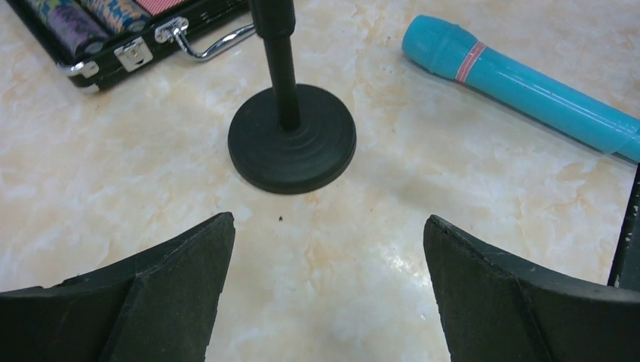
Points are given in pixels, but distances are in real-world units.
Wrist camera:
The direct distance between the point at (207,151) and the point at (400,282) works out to 19.1 cm.
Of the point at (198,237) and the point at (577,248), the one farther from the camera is the point at (577,248).
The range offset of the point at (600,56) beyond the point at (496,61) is 5.0 cm.
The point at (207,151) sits 28.4 cm from the camera.
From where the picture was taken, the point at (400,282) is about 22.6 cm away.
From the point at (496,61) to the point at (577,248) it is 16.4 cm.
